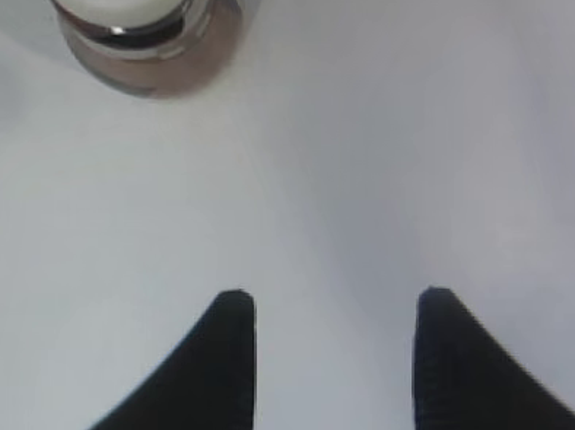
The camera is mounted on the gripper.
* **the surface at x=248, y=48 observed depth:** 30.2 cm.
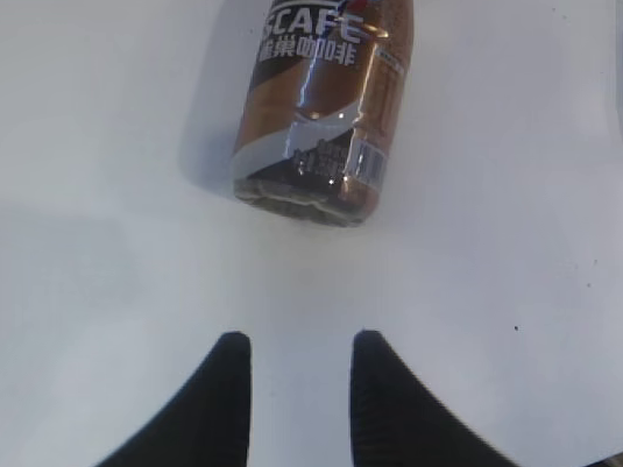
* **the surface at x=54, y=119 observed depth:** 23.5 cm.
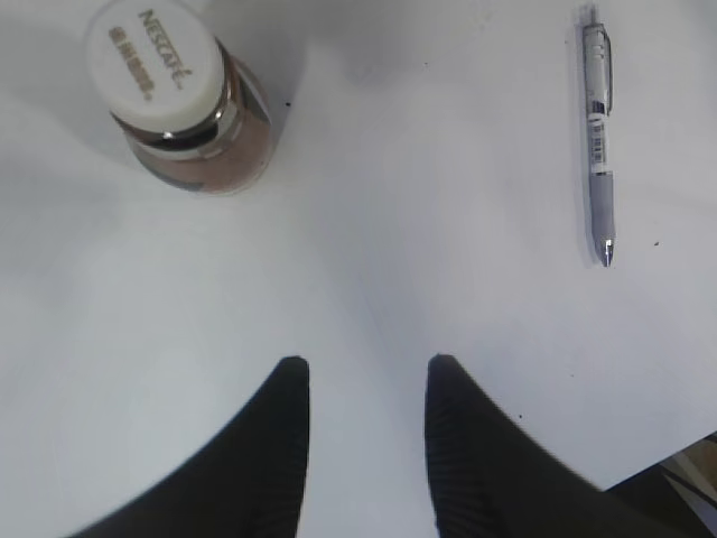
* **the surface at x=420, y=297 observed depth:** 31.8 cm.
